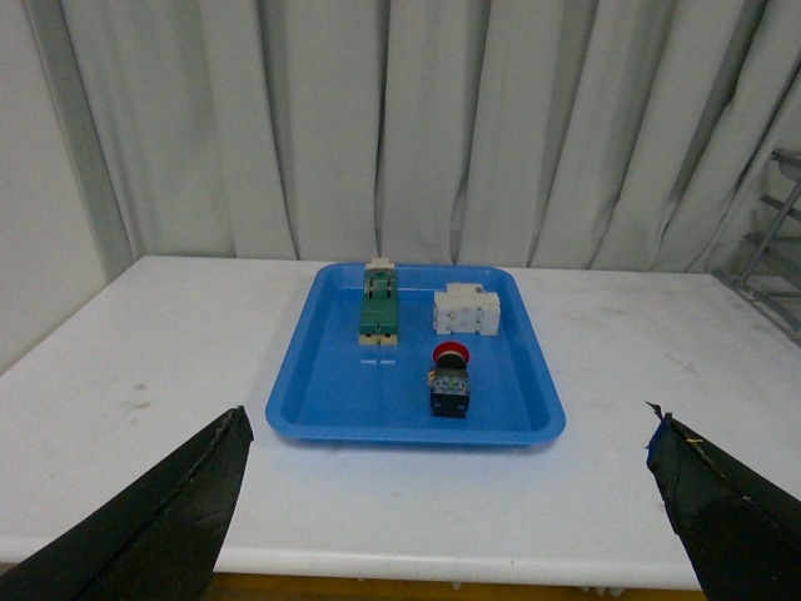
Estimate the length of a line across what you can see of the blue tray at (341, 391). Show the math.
Real span ≈ 25.8 cm
Opposite edges: (288, 351), (542, 357)
Apparent span = √((542 − 288)² + (357 − 351)²) = 254 px
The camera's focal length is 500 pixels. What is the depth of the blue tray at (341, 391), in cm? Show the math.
Distance from the camera = focal length × real span ÷ apparent span = 500 × 25.8 ÷ 254 = 50.8 cm
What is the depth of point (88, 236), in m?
0.651
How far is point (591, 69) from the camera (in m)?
0.584
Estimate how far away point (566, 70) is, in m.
0.596
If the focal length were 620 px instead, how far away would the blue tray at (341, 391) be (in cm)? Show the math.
Distance from the camera = focal length × real span ÷ apparent span = 620 × 25.8 ÷ 254 = 63.0 cm
